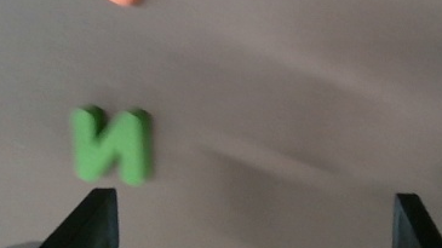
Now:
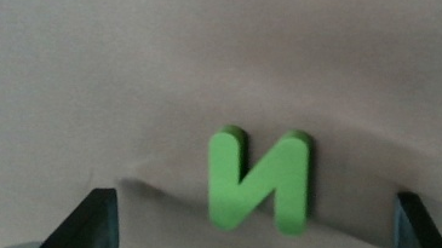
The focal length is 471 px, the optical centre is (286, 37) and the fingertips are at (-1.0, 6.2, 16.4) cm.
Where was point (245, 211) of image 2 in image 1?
[103, 167]
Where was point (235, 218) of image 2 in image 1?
[96, 172]
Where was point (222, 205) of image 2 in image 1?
[84, 163]
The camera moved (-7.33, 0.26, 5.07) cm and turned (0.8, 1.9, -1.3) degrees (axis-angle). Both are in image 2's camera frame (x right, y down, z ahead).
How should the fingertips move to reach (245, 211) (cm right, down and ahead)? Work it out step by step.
In image 1: (103, 167)
Lens distortion: small
Without the rotation = (103, 167) rotated by (-0.8, -1.9, 1.3) degrees = (81, 172)
Parallax in x = 81 - 245 = -164 px
Pixels from centre = 81 - 286 = -205 px
Depth = (focal length · move right - pixels from centre · move ahead) / parallax = (471 · (-7.33) - (-205) · 5.07) / (-164) = (-3452.43 - (-1039.35)) / (-164) = -2413.08 / (-164) = 14.7 cm
Right of the camera = (x - centre x) · depth / focal length = (245 - 286) · 14.7 / 471 = -1.3 cm
Down from the camera = (y - centre y) · depth / focal length = (211 - 37) · 14.7 / 471 = 5.4 cm
From the fingertips = (right, down, depth) - fingertips = (-1.3, 5.4, 14.7) - (-1.0, 6.2, 16.4) = (-0.3, -0.8, -1.7) cm
Between the fingers? yes
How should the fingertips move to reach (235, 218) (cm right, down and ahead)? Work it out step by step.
In image 1: (96, 172)
Lens distortion: small
Without the rotation = (96, 172) rotated by (-0.8, -1.9, 1.3) degrees = (74, 177)
Parallax in x = 74 - 235 = -161 px
Pixels from centre = 74 - 286 = -212 px
Depth = (focal length · move right - pixels from centre · move ahead) / parallax = (471 · (-7.33) - (-212) · 5.07) / (-161) = (-3452.43 - (-1074.84)) / (-161) = -2377.59 / (-161) = 14.8 cm
Right of the camera = (x - centre x) · depth / focal length = (235 - 286) · 14.8 / 471 = -1.6 cm
Down from the camera = (y - centre y) · depth / focal length = (218 - 37) · 14.8 / 471 = 5.7 cm
From the fingertips = (right, down, depth) - fingertips = (-1.6, 5.7, 14.8) - (-1.0, 6.2, 16.4) = (-0.6, -0.5, -1.6) cm
Between the fingers? yes
